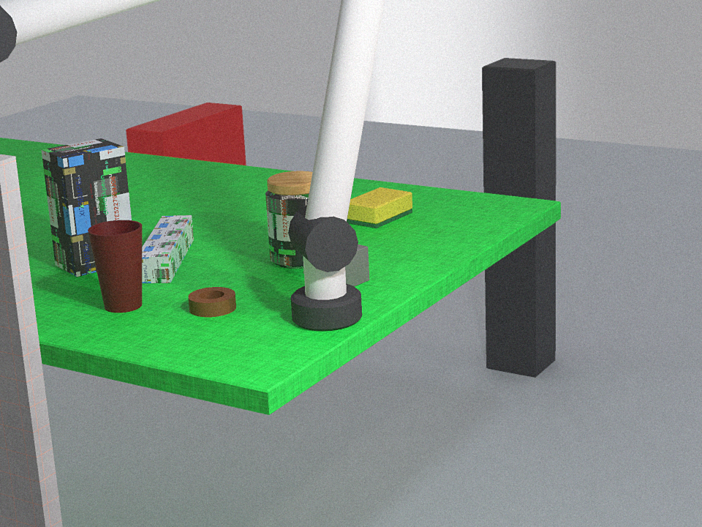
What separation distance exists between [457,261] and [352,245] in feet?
0.936

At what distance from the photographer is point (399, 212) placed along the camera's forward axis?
207.3cm

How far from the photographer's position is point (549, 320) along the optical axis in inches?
148.67

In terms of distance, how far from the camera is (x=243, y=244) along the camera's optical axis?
1.990 m

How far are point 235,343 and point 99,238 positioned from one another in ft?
0.762

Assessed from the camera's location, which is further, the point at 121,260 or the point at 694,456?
the point at 694,456

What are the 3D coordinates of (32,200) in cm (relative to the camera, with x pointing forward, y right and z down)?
(227.4, -53.1, -10.5)

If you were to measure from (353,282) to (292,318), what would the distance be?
0.481 feet

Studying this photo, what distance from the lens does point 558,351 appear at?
154.32 inches

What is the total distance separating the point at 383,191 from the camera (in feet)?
6.901

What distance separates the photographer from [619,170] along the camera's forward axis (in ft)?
18.903

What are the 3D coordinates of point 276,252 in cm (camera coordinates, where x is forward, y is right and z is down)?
(187.2, -10.2, -1.5)

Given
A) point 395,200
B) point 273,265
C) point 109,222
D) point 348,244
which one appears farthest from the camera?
point 395,200

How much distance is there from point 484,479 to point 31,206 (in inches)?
55.62

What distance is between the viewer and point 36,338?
3.776 feet

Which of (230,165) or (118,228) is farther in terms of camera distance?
(230,165)

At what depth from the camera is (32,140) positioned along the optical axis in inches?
268.79
